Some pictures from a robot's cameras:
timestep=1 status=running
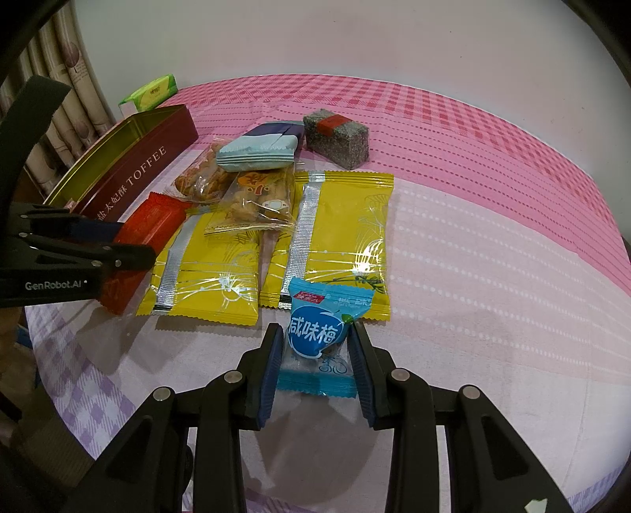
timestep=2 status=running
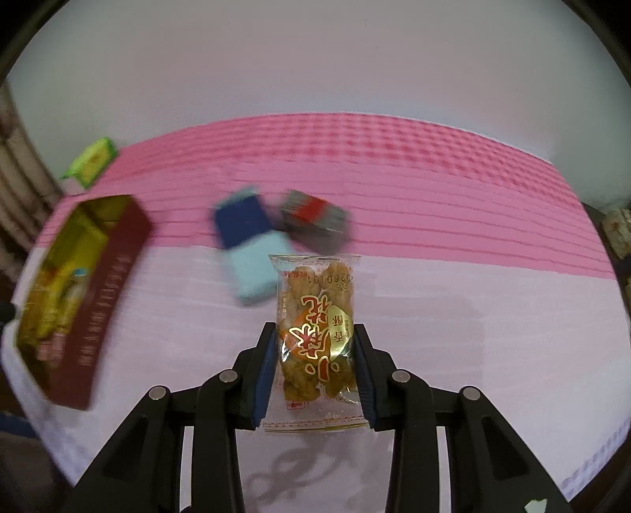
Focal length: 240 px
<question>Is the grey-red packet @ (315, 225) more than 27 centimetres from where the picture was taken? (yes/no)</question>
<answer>no</answer>
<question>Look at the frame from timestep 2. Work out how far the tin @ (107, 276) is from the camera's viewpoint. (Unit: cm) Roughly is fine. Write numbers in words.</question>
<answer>seventeen centimetres</answer>
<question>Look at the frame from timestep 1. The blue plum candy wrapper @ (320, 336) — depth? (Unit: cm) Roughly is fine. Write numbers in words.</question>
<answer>ten centimetres</answer>
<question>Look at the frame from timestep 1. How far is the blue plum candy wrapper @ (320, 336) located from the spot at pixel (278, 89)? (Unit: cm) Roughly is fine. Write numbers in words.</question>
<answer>forty centimetres</answer>
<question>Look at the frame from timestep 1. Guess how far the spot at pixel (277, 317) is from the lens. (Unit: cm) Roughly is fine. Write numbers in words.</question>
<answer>thirteen centimetres</answer>
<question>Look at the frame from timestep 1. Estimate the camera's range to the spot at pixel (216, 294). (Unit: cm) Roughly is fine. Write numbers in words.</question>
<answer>twelve centimetres</answer>
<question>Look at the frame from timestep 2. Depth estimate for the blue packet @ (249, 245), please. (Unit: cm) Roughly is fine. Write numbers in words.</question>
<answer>twenty centimetres</answer>
